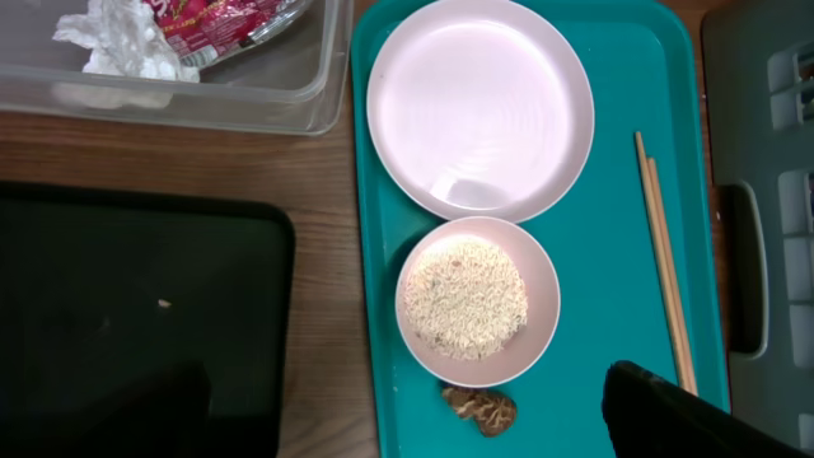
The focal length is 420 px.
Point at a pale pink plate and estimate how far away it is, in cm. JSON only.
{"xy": [481, 101], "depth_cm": 34.6}
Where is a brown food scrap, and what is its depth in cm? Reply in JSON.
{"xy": [478, 405], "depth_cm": 30.5}
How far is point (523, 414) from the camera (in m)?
0.34
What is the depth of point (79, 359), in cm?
29.2
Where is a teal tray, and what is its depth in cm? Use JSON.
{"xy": [628, 38], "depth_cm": 37.6}
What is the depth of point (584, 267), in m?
0.36
